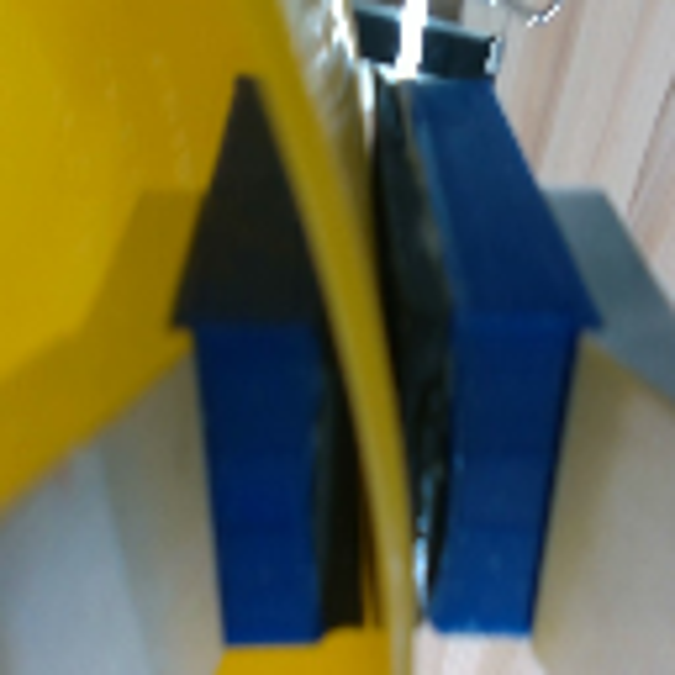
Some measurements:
is pixel x=577, y=87 closer than 290 millimetres to the camera
Write 1 for yes and 0 for no.
0
Does pixel x=619, y=29 fall at a range of less than 190 millimetres from the camera? Write 1 for yes and 0 for no.
0
Measure pixel x=577, y=87 to pixel x=619, y=29, straight line. No need to be exact. Don't use digits.
thirty millimetres
